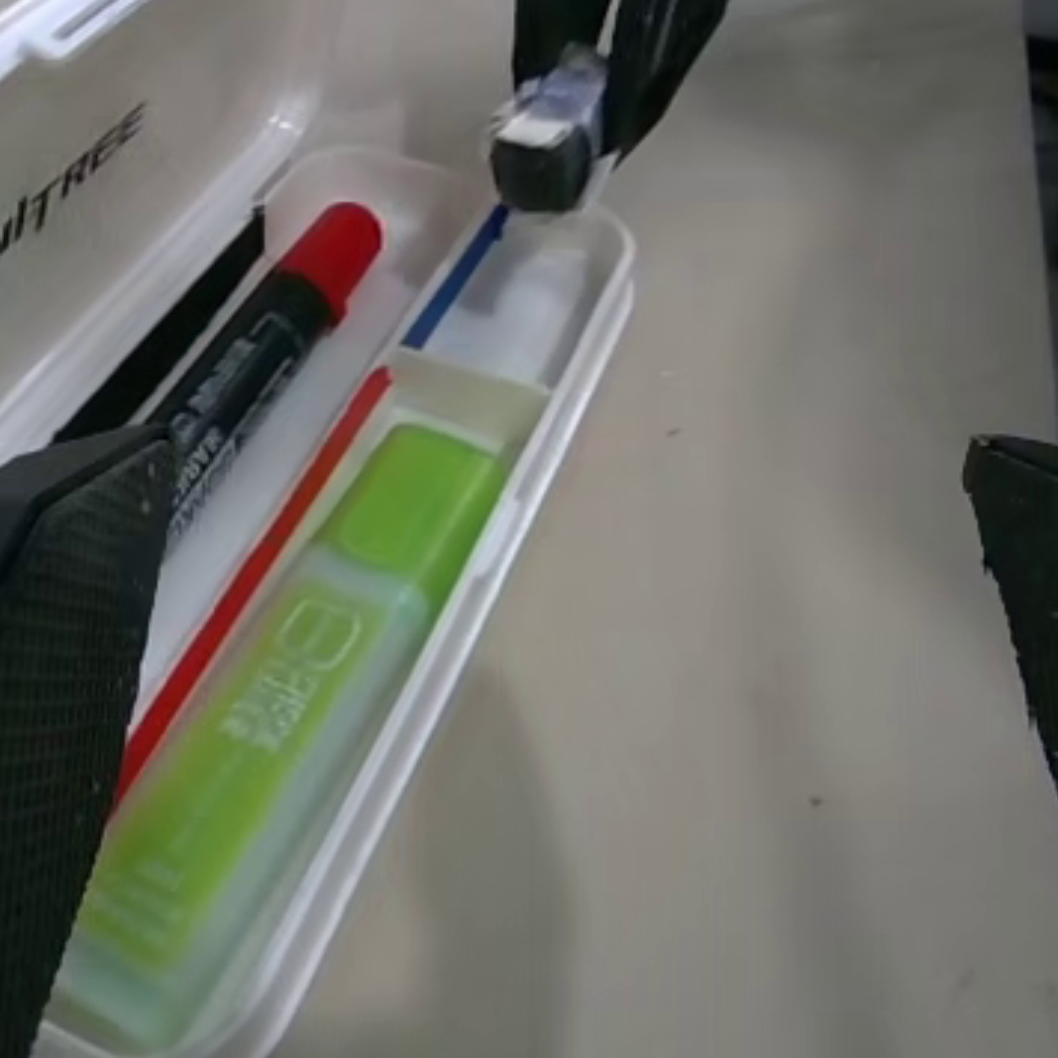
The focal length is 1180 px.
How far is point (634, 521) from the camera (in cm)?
22.7
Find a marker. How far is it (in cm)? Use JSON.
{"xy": [233, 384], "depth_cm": 22.5}
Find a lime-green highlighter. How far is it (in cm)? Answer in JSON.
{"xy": [206, 839], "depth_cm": 17.5}
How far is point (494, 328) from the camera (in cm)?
26.0
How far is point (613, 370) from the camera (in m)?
0.254
